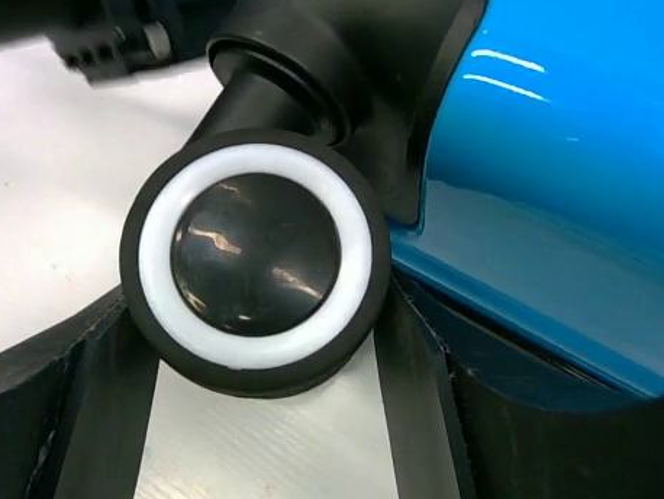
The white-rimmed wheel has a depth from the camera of 10.7 cm.
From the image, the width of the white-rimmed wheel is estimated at 5.1 cm.
